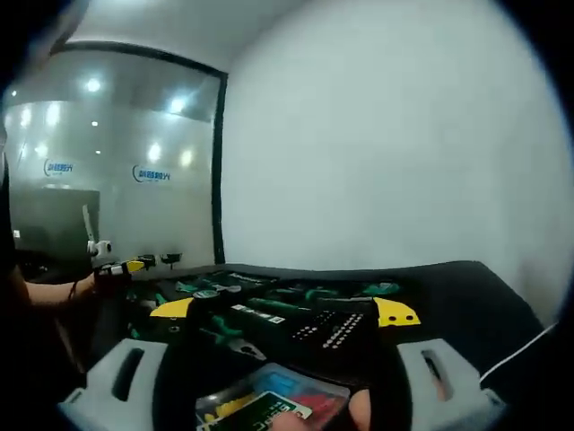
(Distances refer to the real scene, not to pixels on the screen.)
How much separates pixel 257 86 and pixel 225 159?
52.3 cm

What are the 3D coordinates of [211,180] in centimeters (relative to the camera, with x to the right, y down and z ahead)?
(-48.7, -23.0, 118.9)

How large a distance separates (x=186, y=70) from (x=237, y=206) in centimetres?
123.8

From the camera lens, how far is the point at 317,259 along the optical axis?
0.694 m

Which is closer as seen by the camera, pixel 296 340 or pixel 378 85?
pixel 296 340

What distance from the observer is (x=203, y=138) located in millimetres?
1162

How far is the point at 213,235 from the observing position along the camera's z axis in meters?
1.155

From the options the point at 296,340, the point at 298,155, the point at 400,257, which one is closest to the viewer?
the point at 296,340

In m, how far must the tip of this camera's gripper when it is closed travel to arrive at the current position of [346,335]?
0.085

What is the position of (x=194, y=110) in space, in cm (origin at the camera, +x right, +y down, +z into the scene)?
(-65.2, -75.7, 111.3)

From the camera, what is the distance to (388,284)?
0.264 meters

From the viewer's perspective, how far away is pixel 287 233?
800 millimetres

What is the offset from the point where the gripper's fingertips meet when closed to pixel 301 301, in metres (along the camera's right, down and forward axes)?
(0.016, 0.079, 0.149)

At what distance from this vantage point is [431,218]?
0.423 metres

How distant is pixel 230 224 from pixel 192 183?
1.189ft

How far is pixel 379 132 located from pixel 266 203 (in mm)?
578

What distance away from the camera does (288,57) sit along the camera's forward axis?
804 millimetres

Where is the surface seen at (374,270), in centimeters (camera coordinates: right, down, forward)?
(25.8, 15.8, 48.5)

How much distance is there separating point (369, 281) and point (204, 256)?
1.013m

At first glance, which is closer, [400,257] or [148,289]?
[148,289]

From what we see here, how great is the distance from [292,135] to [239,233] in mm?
587

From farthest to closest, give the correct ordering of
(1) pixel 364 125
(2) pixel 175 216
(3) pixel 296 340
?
(2) pixel 175 216 → (1) pixel 364 125 → (3) pixel 296 340

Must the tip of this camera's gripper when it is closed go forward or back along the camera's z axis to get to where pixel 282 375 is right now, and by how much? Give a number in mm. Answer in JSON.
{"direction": "back", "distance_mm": 23}

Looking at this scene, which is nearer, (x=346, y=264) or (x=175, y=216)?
(x=346, y=264)

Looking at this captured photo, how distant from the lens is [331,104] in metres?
0.647

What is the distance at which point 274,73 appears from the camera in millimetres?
874

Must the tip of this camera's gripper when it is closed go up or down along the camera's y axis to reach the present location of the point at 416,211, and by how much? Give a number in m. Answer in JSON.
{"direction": "up", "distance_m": 0.067}
